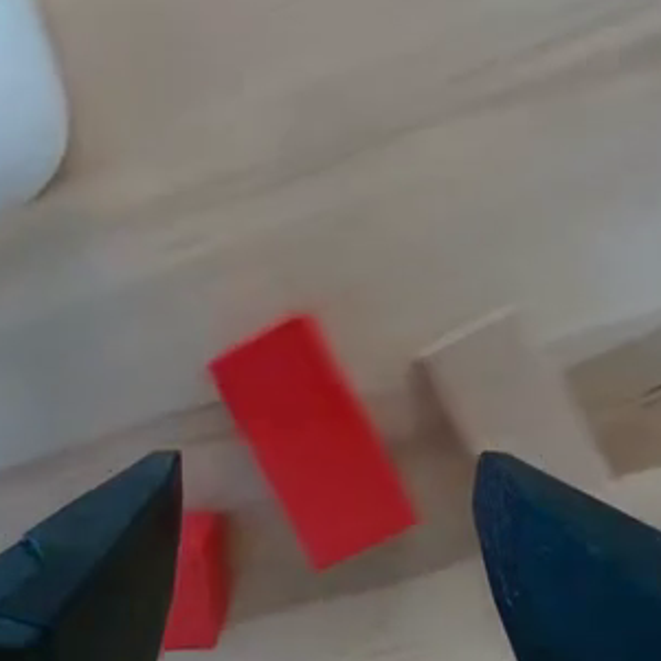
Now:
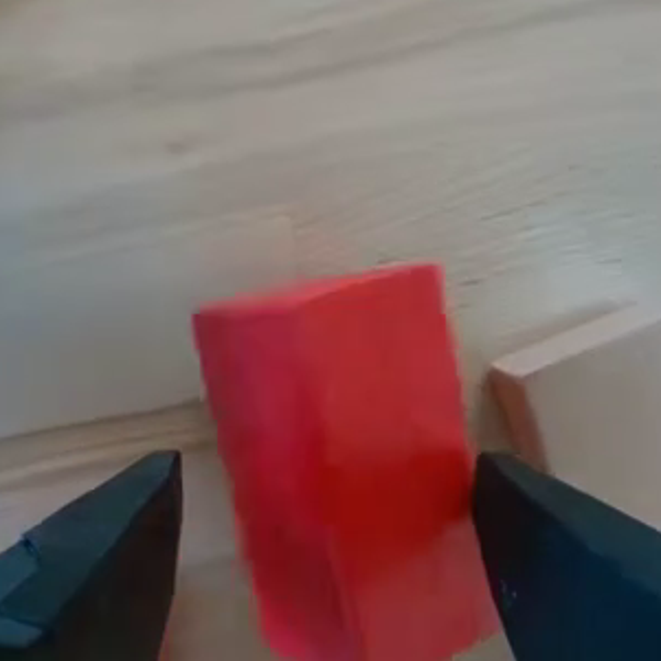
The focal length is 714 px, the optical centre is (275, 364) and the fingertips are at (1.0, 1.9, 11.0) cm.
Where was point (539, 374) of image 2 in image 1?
[437, 359]
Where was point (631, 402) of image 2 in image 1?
[499, 370]
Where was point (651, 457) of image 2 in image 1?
[519, 404]
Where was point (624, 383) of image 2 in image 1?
[492, 358]
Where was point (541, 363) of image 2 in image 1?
[437, 352]
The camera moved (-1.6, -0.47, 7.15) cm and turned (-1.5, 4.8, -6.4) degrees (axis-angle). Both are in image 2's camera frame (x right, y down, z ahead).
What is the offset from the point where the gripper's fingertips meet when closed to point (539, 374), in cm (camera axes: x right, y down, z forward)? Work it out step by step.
Same point in image 1: (437, 359)
Lens distortion: small
Without the rotation = (437, 359) rotated by (1.5, -4.8, 6.4) degrees = (376, 355)
Disparity in x = 376 - 539 = -163 px
Pixels from centre = 376 - 275 = 101 px
Depth = (focal length * move right - pixels from centre * move ahead) / disparity = (714 * (-1.6) - 101 * 7.15) / (-163) = (-1142.4 - 722.15) / (-163) = -1864.55 / (-163) = 11.4 cm
Right of the camera = (x - centre x) * depth / focal length = (539 - 275) * 11.4 / 714 = 4.2 cm
Down from the camera = (y - centre y) * depth / focal length = (374 - 364) * 11.4 / 714 = 0.2 cm
From the fingertips = (right, down, depth) - fingertips = (4.2, 0.2, 11.4) - (1.0, 1.9, 11.0) = (3.2, -1.7, 0.4) cm
Between the fingers? maybe
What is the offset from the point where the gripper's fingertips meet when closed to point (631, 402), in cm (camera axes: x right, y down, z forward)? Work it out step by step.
Same point in image 1: (499, 370)
Lens distortion: small
Without the rotation = (499, 370) rotated by (1.5, -4.8, 6.4) degrees = (434, 372)
Disparity in x = 434 - 631 = -197 px
Pixels from centre = 434 - 275 = 159 px
Depth = (focal length * move right - pixels from centre * move ahead) / disparity = (714 * (-1.6) - 159 * 7.15) / (-197) = (-1142.4 - 1136.85) / (-197) = -2279.25 / (-197) = 11.6 cm
Right of the camera = (x - centre x) * depth / focal length = (631 - 275) * 11.6 / 714 = 5.8 cm
Down from the camera = (y - centre y) * depth / focal length = (402 - 364) * 11.6 / 714 = 0.6 cm
From the fingertips = (right, down, depth) - fingertips = (5.8, 0.6, 11.6) - (1.0, 1.9, 11.0) = (4.8, -1.3, 0.6) cm
Between the fingers? maybe
